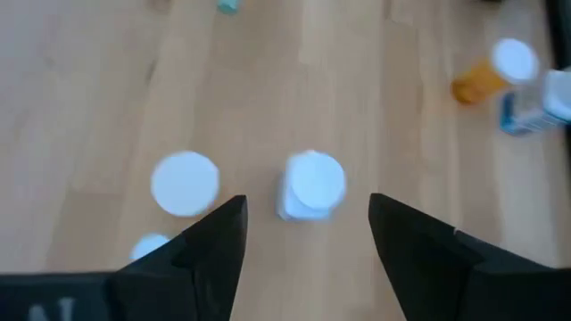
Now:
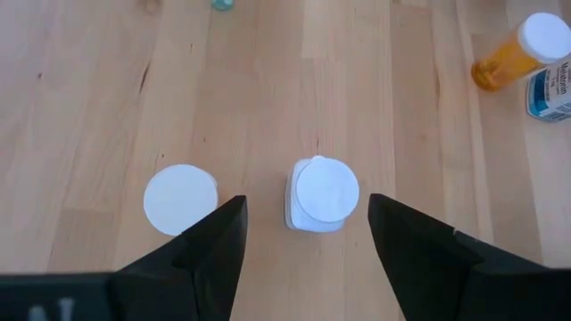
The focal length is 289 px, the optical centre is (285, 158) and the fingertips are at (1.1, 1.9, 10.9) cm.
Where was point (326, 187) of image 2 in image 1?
[317, 178]
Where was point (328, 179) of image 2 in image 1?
[321, 172]
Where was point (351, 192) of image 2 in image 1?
[338, 184]
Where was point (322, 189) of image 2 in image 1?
[314, 180]
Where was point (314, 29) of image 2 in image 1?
[311, 37]
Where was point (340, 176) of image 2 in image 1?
[330, 169]
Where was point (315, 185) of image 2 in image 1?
[309, 176]
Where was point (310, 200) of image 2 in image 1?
[304, 189]
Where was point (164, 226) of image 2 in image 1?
[171, 206]
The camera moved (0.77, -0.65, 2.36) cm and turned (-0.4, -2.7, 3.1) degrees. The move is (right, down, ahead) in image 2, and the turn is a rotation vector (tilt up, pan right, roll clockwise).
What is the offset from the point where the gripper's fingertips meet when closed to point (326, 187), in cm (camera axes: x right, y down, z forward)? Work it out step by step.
Same point in image 1: (317, 178)
Lens distortion: small
Without the rotation = (317, 178) rotated by (0.4, 2.7, -3.1) degrees = (332, 174)
Disparity in y = 174 − 187 = -13 px
Pixels from centre = 174 − 158 = 16 px
Depth = (focal length × move down − pixels from centre × move ahead) / disparity = (289 × (-0.65) − 16 × 2.36) / (-13) = (-187.85 − 37.76) / (-13) = -225.61 / (-13) = 17.4 cm
Right of the camera = (x − centre x) × depth / focal length = (326 − 285) × 17.4 / 289 = 2.5 cm
Down from the camera = (y − centre y) × depth / focal length = (187 − 158) × 17.4 / 289 = 1.7 cm
From the fingertips = (right, down, depth) − fingertips = (2.5, 1.7, 17.4) − (1.1, 1.9, 10.9) = (1.4, -0.2, 6.5) cm
Between the fingers? no
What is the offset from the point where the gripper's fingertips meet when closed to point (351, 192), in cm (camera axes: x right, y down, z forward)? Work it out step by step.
Same point in image 1: (338, 184)
Lens distortion: small
Without the rotation = (338, 184) rotated by (0.4, 2.7, -3.1) degrees = (353, 179)
Disparity in y = 179 − 192 = -13 px
Pixels from centre = 179 − 158 = 21 px
Depth = (focal length × move down − pixels from centre × move ahead) / disparity = (289 × (-0.65) − 21 × 2.36) / (-13) = (-187.85 − 49.56) / (-13) = -237.41 / (-13) = 18.3 cm
Right of the camera = (x − centre x) × depth / focal length = (351 − 285) × 18.3 / 289 = 4.2 cm
Down from the camera = (y − centre y) × depth / focal length = (192 − 158) × 18.3 / 289 = 2.2 cm
From the fingertips = (right, down, depth) − fingertips = (4.2, 2.2, 18.3) − (1.1, 1.9, 10.9) = (3.1, 0.3, 7.4) cm
Between the fingers? no
